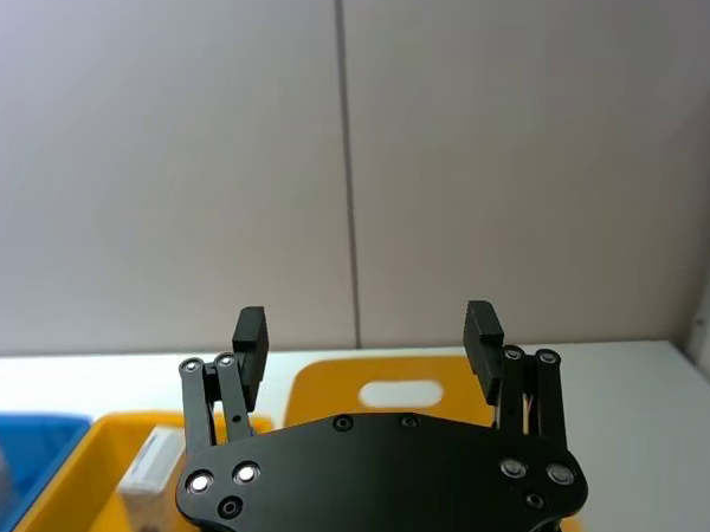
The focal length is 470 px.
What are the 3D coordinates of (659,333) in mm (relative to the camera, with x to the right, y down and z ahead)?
(399, 89, 609)

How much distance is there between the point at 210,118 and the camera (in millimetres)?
509

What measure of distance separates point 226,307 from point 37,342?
0.925 ft

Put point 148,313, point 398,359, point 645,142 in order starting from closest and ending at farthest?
1. point 398,359
2. point 645,142
3. point 148,313

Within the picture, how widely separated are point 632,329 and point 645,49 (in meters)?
0.341

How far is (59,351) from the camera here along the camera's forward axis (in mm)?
651

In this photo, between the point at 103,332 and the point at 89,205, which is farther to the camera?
the point at 103,332

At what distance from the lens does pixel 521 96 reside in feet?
1.601

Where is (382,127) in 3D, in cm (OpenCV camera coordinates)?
(3.1, -15.4, 51.5)

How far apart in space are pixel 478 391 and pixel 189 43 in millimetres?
456

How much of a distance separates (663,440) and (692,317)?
0.197m

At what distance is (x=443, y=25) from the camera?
464 millimetres

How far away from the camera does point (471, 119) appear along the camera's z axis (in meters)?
0.504

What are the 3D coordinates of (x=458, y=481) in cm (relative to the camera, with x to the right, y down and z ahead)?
(2.3, 4.9, 10.5)

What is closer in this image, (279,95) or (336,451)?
(336,451)

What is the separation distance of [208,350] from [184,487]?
57.7 cm

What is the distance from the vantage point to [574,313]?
23.79 inches

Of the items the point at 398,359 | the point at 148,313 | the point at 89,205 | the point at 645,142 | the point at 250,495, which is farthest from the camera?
the point at 148,313

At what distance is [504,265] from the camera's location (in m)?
0.581

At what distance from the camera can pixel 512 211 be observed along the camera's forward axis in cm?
54.6

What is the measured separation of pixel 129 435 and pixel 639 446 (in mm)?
514

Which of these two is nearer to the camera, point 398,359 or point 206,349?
point 398,359

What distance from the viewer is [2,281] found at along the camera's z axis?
1.968 ft
